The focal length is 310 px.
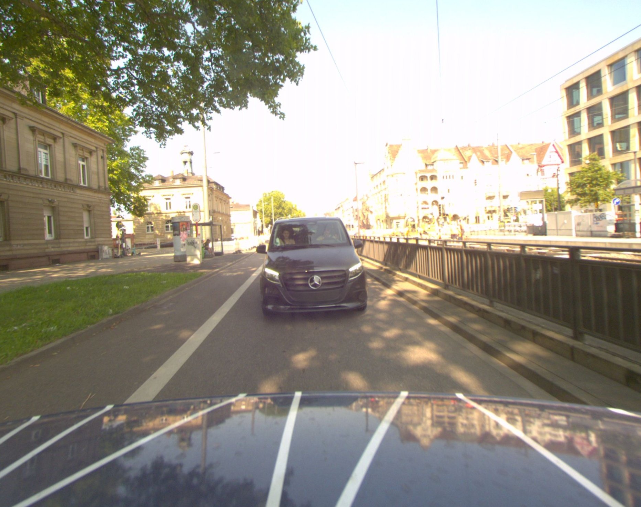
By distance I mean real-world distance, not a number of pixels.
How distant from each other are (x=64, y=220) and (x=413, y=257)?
22289 millimetres

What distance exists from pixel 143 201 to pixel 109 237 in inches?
369

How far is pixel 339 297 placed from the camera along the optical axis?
549cm

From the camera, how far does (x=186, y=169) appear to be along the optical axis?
55492 mm

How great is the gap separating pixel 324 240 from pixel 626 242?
52.5 ft

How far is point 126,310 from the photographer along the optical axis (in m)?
6.68

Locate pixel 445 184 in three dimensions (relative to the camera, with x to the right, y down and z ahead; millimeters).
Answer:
(31140, -17565, 80932)

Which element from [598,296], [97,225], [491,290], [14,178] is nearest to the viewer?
[598,296]

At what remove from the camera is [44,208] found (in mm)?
18042

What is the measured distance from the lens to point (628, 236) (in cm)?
1741

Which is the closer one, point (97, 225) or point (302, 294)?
point (302, 294)

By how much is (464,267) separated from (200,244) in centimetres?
1492

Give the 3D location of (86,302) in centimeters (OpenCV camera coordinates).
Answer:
(-598, 125, 765)

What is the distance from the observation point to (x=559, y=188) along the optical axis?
78.7m

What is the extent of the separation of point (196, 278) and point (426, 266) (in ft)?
26.9

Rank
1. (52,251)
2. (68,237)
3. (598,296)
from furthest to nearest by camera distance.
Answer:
(68,237) > (52,251) > (598,296)

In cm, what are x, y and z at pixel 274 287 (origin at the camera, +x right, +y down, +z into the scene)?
(-80, 56, 526)

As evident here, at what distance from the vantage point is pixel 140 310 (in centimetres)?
684

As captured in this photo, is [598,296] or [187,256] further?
[187,256]

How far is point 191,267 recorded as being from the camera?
16170mm

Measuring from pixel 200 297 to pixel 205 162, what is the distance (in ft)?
64.8

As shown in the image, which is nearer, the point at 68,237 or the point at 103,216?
the point at 68,237

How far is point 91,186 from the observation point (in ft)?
72.4
